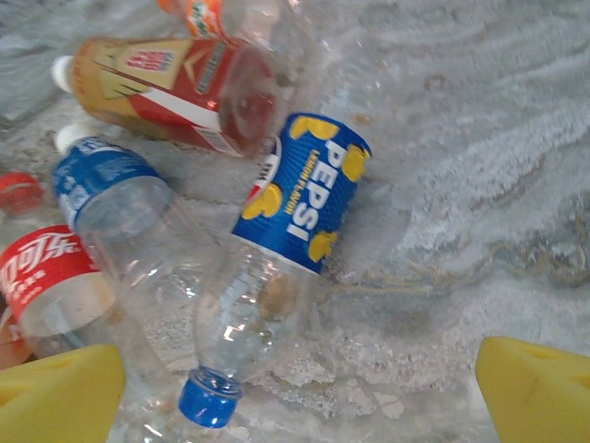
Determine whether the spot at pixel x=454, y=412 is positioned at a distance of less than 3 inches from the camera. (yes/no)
no

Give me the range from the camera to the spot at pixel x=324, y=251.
Somewhere near 7.6 inches.

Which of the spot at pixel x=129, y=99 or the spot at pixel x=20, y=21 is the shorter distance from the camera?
The spot at pixel x=129, y=99 is closer to the camera.

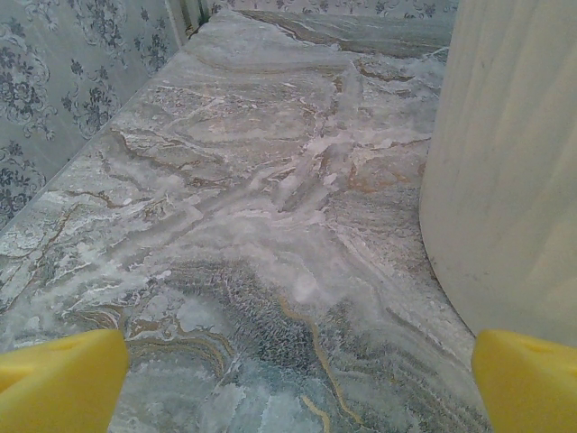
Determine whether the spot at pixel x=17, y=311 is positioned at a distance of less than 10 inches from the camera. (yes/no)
yes

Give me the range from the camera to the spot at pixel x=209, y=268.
Somewhere near 7.2 inches.

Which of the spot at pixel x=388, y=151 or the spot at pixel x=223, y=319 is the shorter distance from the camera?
The spot at pixel x=223, y=319 is closer to the camera.

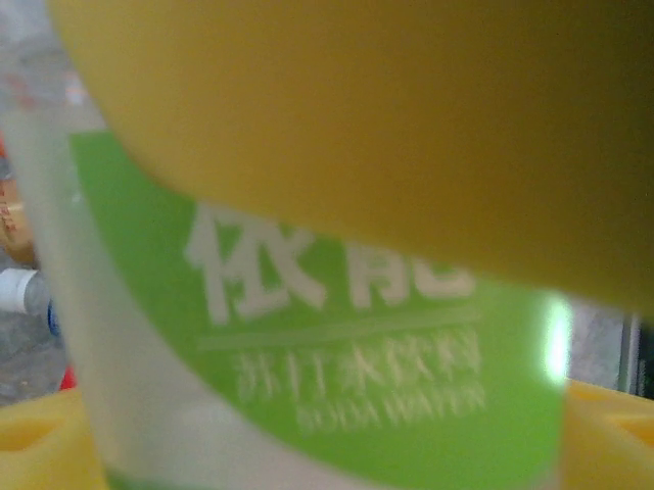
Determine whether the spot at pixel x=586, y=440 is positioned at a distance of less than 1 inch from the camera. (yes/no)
no

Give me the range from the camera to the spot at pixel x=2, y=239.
Somewhere near 11.0 inches.

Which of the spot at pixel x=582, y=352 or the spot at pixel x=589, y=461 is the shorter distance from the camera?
The spot at pixel x=589, y=461 is closer to the camera.

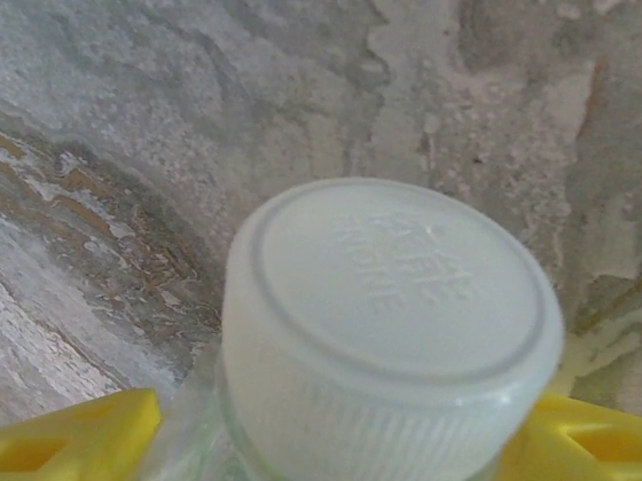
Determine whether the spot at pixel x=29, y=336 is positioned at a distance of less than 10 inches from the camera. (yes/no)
yes

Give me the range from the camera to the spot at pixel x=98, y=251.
Somewhere near 4.0 inches.

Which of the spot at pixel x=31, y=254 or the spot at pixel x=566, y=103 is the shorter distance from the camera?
The spot at pixel x=566, y=103 is closer to the camera.

